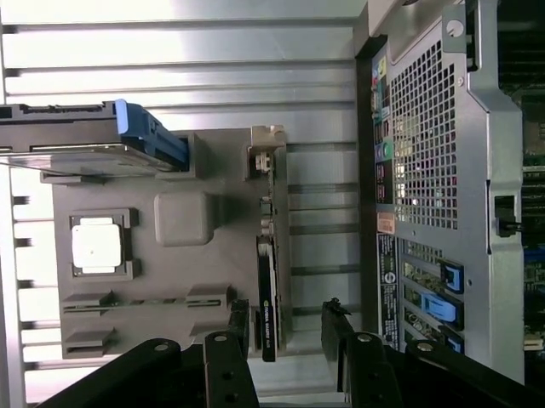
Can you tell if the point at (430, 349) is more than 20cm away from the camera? Nope
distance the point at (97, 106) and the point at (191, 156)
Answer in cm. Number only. 11.4
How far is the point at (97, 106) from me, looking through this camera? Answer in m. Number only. 0.164
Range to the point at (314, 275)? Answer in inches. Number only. 12.9
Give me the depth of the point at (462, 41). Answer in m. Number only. 0.169
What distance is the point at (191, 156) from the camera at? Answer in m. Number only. 0.276
